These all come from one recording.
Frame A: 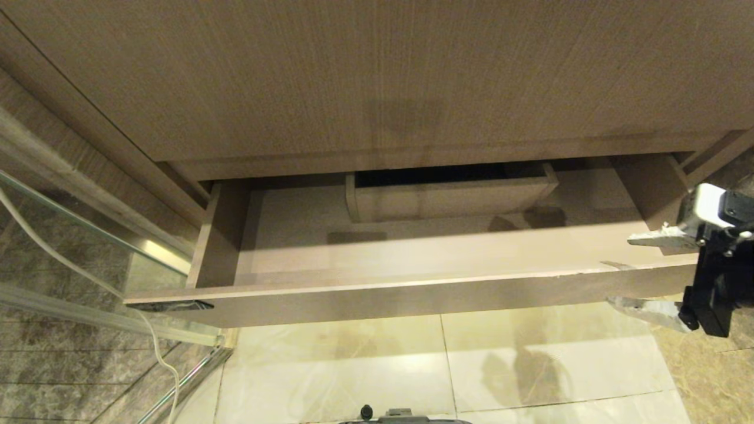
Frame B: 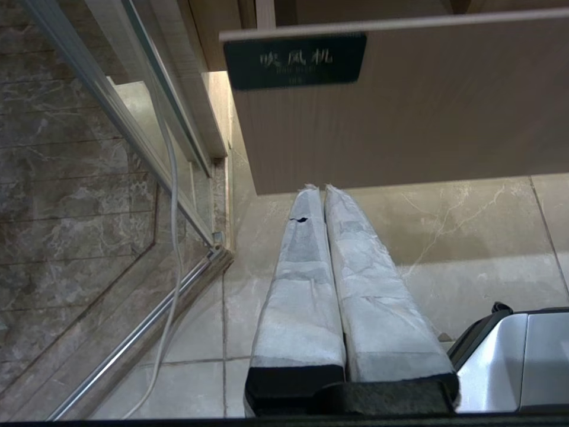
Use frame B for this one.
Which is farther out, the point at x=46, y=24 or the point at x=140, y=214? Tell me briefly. The farther one is the point at x=140, y=214.
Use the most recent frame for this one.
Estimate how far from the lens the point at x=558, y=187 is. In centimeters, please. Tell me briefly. Around 71.1 cm.
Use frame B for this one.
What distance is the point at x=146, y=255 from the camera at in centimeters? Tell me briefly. The point at x=146, y=255 sits about 64.6 cm away.
